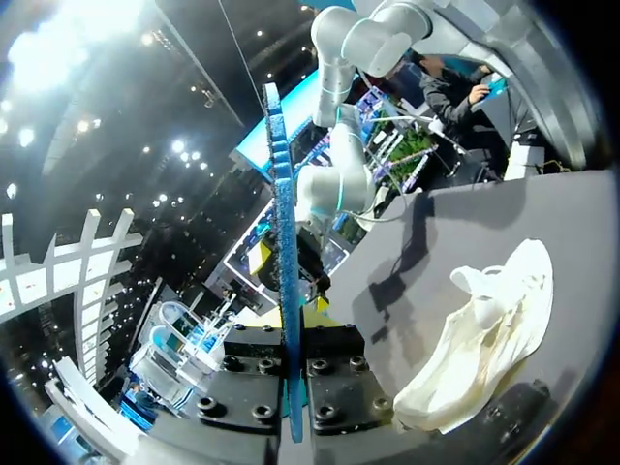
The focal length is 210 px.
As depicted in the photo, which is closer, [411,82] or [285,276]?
[285,276]

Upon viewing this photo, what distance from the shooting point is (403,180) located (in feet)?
7.927

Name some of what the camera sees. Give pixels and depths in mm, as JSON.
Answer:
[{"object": "insole", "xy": [281, 233], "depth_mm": 76}]

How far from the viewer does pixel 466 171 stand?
5.431 feet

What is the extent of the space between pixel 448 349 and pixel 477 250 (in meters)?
0.251

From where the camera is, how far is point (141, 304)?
5.595 metres

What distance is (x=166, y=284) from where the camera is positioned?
596.3 centimetres

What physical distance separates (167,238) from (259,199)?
3.541 meters

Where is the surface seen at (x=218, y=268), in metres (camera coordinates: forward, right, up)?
(6.134, -2.739, -1.184)

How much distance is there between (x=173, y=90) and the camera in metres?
2.829

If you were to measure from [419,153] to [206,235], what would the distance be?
6.190 m

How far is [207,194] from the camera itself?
6038 millimetres

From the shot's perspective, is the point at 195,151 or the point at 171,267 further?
the point at 171,267

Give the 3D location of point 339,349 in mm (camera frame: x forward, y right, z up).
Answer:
(70, 14, -46)

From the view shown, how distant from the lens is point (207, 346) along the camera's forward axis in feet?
15.510

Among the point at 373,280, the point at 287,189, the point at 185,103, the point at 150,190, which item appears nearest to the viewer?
the point at 287,189

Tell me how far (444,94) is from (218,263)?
671.7 centimetres

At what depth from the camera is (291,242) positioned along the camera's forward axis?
0.077 metres
